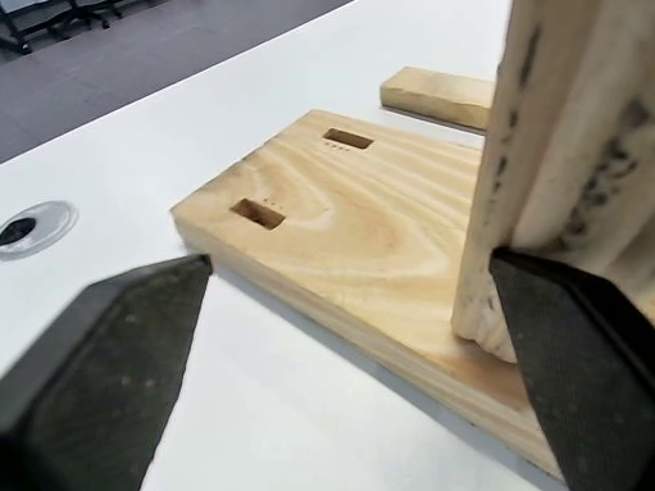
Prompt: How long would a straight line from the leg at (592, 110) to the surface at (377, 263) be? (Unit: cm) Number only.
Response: 12.2

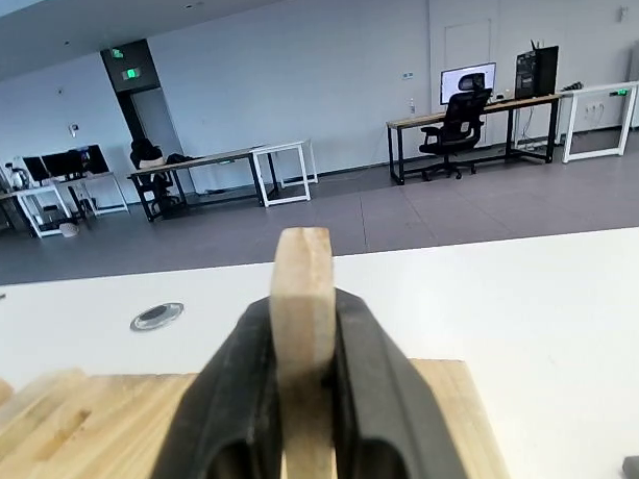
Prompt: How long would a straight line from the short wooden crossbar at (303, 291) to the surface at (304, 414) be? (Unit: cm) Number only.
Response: 2.9

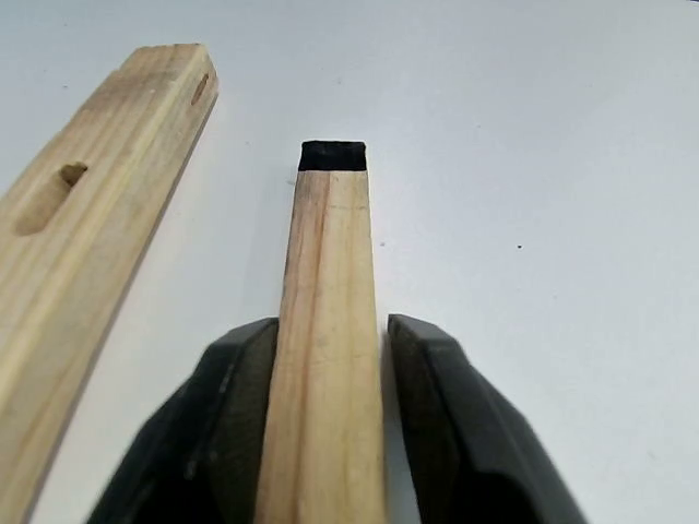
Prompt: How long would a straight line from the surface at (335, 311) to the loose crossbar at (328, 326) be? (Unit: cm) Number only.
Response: 0.5

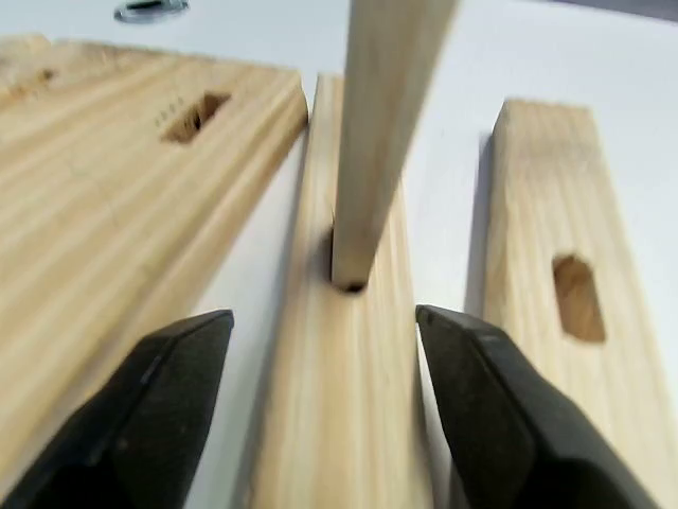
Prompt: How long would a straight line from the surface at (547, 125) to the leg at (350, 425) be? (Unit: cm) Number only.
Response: 16.7

